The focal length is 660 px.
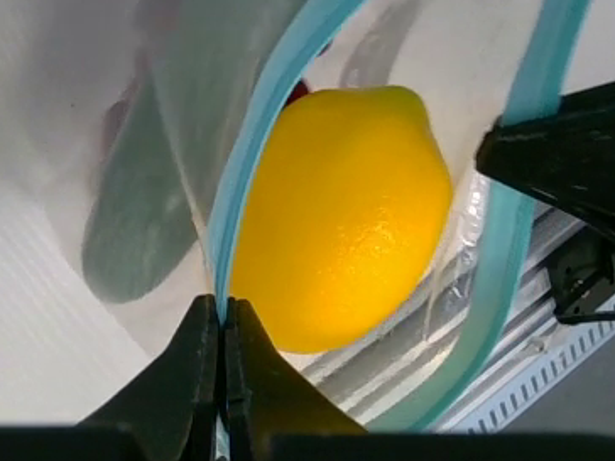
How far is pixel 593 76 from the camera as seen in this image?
0.475 meters

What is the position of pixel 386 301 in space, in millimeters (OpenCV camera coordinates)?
(21, 20, 185)

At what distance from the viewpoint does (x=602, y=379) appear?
0.595 m

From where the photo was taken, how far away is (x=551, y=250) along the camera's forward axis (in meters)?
0.508

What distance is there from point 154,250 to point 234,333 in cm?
22.8

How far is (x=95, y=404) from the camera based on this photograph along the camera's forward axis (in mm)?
352

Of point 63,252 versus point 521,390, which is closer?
point 63,252

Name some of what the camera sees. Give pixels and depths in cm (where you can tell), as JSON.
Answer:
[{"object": "lemon", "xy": [343, 216], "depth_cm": 17.3}, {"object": "grapes", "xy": [298, 95]}, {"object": "crinkled zip-top bag", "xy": [200, 34], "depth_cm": 30.8}]

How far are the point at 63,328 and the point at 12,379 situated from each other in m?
0.036

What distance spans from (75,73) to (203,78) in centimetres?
6.0

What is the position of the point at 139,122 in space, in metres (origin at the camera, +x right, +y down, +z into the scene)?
(-0.083, -0.053, 0.317)

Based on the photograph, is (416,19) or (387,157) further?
(416,19)

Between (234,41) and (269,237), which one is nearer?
(269,237)

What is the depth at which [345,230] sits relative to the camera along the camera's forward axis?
17.3cm

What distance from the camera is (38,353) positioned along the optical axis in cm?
32.6

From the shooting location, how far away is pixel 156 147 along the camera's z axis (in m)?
0.323

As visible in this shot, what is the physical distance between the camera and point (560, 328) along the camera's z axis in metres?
0.539

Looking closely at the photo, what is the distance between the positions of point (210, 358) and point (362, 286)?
0.263 ft
